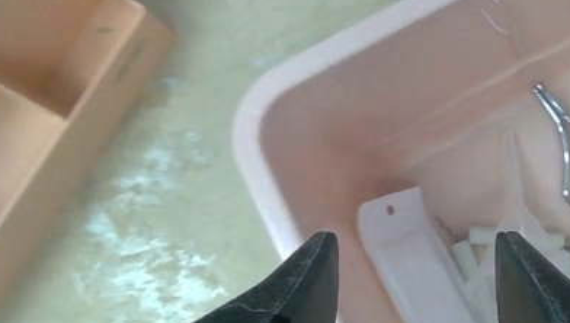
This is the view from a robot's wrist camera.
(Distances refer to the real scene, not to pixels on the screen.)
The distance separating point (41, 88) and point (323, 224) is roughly 0.26 m.
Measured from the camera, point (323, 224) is 0.28 m away.
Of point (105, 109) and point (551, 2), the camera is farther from point (105, 109).
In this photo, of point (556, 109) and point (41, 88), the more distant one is point (41, 88).
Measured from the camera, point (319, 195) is 0.29 m away.
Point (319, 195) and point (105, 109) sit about 0.19 m from each other.
